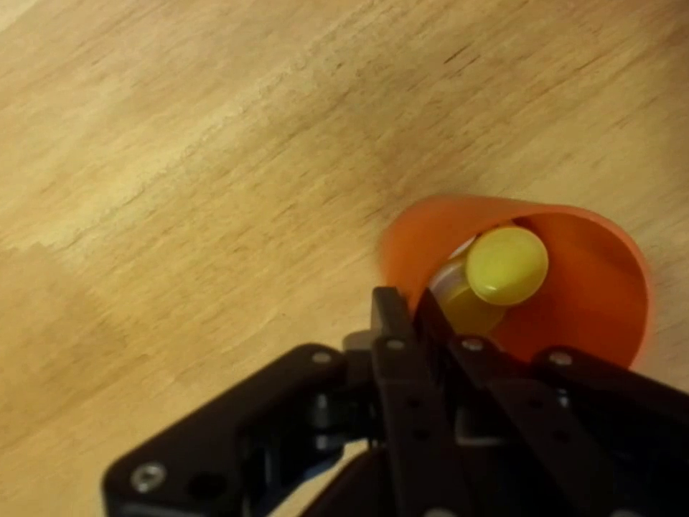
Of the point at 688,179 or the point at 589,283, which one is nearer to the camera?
the point at 589,283

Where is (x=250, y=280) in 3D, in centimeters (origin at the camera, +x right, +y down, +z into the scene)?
(-4.4, 1.0, 24.4)

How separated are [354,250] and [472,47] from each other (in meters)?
0.098

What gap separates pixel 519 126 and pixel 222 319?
0.159 meters

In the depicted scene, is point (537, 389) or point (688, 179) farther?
point (688, 179)

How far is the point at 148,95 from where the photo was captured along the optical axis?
0.220m

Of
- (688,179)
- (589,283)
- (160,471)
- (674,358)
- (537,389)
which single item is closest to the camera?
(160,471)

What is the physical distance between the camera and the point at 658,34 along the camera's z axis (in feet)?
0.727

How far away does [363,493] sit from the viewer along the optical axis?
8.5 centimetres

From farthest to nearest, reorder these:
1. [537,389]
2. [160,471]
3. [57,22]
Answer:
[57,22], [537,389], [160,471]

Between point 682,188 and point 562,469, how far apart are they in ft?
0.664

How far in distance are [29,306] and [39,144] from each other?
0.256ft

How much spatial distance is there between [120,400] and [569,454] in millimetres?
231

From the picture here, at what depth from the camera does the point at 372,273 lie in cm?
24.5

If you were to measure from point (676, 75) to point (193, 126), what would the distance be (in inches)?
7.92

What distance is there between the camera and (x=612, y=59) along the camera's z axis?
8.80 inches

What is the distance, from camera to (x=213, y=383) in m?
0.257

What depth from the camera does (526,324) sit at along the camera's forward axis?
0.210 metres

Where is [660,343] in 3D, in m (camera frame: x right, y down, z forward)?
(0.147, 0.040, 0.257)

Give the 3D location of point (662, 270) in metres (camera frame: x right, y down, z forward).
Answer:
(0.142, 0.005, 0.248)

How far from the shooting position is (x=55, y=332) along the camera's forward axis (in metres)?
0.248

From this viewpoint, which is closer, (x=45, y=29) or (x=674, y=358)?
(x=45, y=29)

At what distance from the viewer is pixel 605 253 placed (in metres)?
0.179
